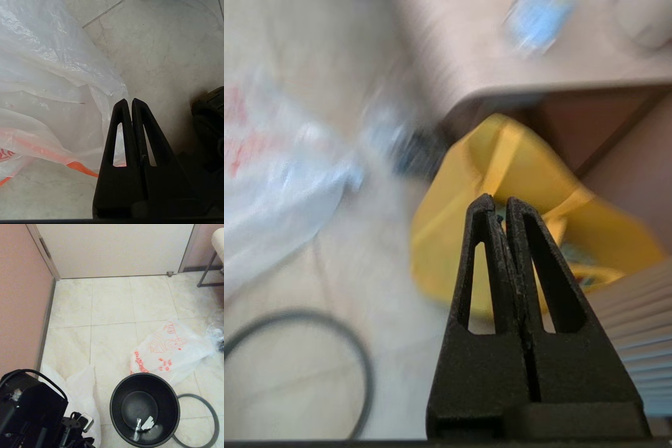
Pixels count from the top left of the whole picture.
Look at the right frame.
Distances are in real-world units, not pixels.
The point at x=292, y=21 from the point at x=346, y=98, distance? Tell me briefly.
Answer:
Straight line: 24.0 cm.
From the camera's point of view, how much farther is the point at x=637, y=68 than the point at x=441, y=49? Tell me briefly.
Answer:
Roughly 8.3 cm farther from the camera.
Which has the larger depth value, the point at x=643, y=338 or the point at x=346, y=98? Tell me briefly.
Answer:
The point at x=346, y=98 lies farther out.
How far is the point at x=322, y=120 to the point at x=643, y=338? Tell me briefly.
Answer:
Estimated: 76.5 cm.
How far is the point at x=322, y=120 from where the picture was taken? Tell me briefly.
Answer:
The depth is 87.0 cm.
